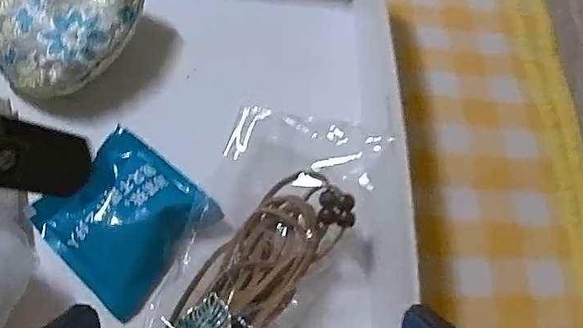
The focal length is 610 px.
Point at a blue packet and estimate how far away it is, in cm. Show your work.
Pixel: (118, 232)
Opposite edges: (73, 270), (175, 168)
Span in pixels = √((175 − 73)² + (270 − 168)²) = 144 px
Actual span ≈ 6.3 cm
Distance from the camera = focal length × actual span / span in pixels = 610 × 6.3 / 144 = 26.7 cm
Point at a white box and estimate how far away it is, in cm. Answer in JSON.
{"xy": [267, 16], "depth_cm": 35.1}
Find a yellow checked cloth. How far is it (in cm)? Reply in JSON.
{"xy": [511, 243], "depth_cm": 27.6}
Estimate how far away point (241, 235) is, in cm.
25.6
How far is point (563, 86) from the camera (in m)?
0.339
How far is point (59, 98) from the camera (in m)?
0.307
